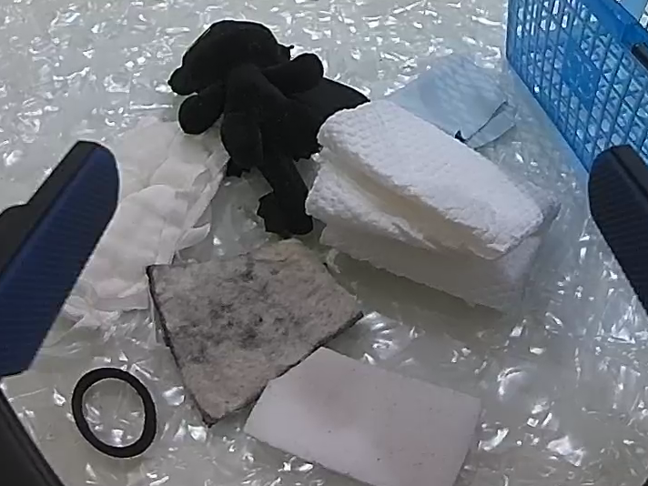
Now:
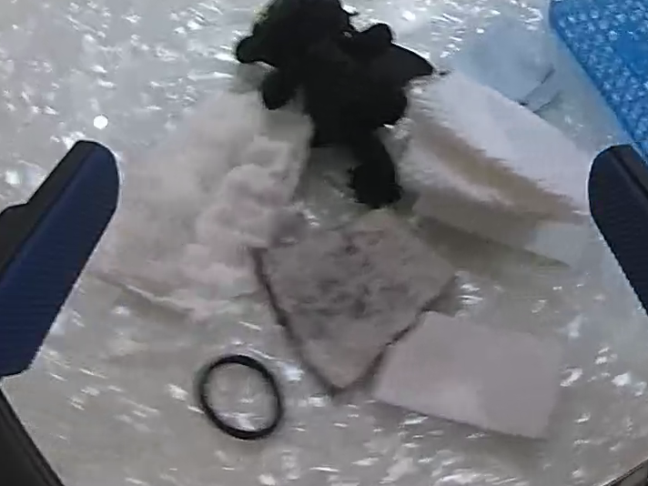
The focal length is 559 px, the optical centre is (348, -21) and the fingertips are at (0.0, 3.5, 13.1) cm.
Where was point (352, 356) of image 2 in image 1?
[233, 385]
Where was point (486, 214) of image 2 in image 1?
[394, 246]
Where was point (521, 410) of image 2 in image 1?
[425, 470]
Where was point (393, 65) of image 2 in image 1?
[324, 98]
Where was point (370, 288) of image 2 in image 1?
[264, 317]
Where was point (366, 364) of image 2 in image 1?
[246, 396]
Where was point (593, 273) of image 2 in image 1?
[533, 322]
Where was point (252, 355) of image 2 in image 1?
[134, 372]
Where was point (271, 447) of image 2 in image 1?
[139, 469]
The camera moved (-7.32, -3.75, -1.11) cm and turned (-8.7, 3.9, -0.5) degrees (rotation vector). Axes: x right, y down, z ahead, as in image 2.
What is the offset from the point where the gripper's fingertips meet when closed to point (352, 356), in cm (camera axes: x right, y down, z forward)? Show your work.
Match in image 1: (233, 385)
Lens distortion: too large to triangulate
Depth by eye ≈ 24.2 cm
Right of the camera ≈ 0.2 cm
Down from the camera ≈ 19.6 cm
Offset = (right, down, depth) - fingertips = (0.2, 19.6, 24.2) - (0.0, 3.5, 13.1) = (0.2, 16.1, 11.1) cm
If I closed now, would that point be between the fingertips? no
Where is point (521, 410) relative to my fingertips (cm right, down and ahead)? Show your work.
Match in image 1: (425, 470)
Lens distortion: too large to triangulate
Depth by eye ≈ 21.4 cm
Right of the camera ≈ 8.9 cm
Down from the camera ≈ 22.2 cm
Offset = (right, down, depth) - fingertips = (8.9, 22.2, 21.4) - (0.0, 3.5, 13.1) = (8.9, 18.7, 8.3) cm
If I closed now, would that point be between the fingertips? no
